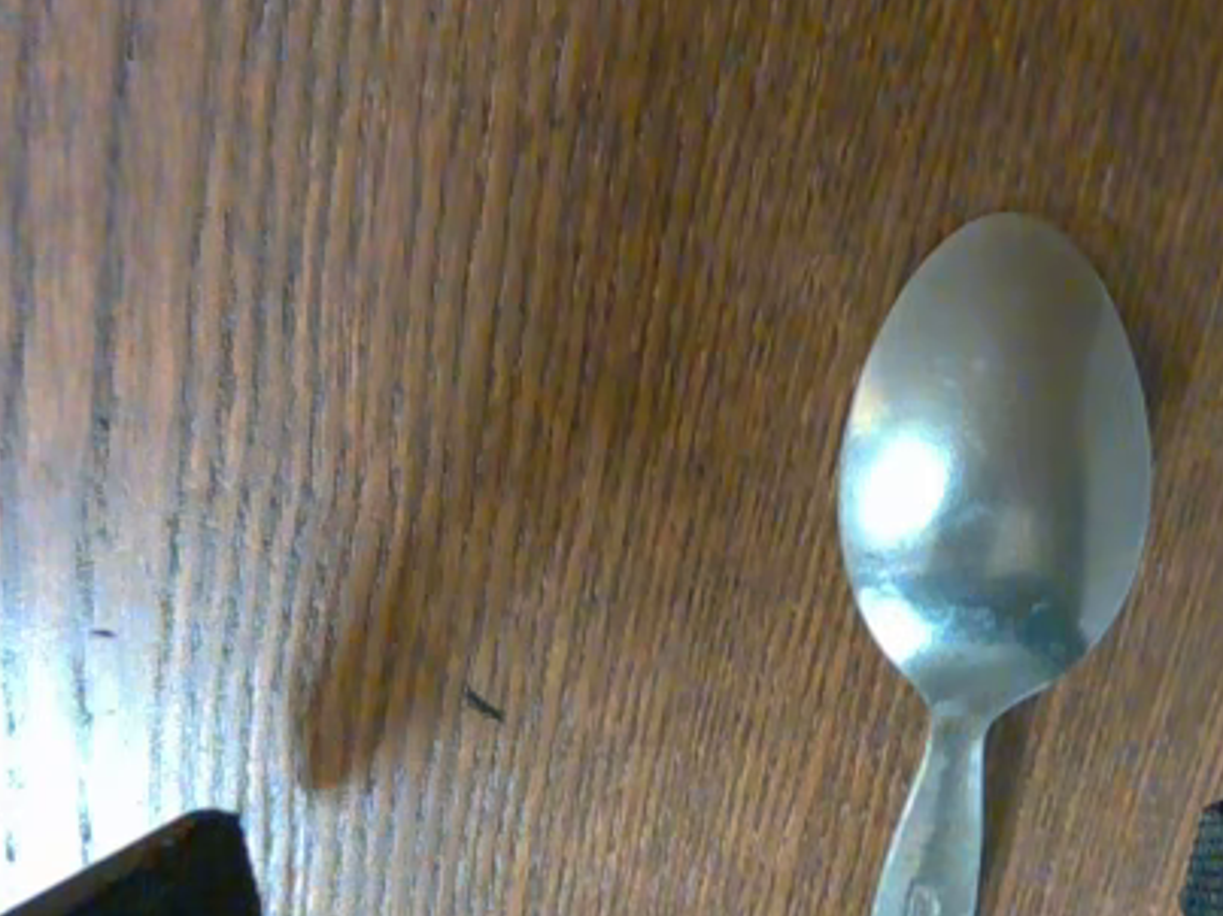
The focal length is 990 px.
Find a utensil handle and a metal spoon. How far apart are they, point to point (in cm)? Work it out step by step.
Utensil handle: pixel (924, 899), depth ≈ 11.6 cm
Metal spoon: pixel (999, 432), depth ≈ 9.3 cm
Difference across the image ≈ 5.3 cm
Depth difference = 11.6 − 9.3 = 2.3 cm
Straight-line distance = √(difference across the image² + depth difference²) = √(5.3² + 2.3²) = 5.8 cm
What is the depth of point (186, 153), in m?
0.085
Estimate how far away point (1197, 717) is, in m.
0.119
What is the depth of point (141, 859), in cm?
8.0
